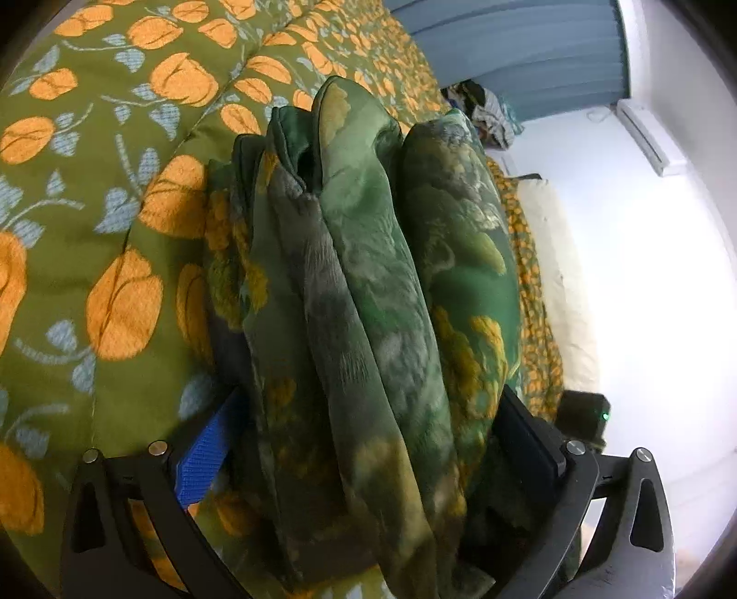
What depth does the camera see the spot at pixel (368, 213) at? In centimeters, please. 7.8 centimeters.
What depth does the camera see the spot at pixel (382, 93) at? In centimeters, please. 36.1 centimeters.
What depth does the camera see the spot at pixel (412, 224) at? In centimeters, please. 10.0 centimeters.
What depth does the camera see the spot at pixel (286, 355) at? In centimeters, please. 7.9 centimeters.
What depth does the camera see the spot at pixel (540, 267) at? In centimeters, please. 149.9 centimeters.
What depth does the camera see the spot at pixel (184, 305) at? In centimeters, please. 10.0 centimeters.
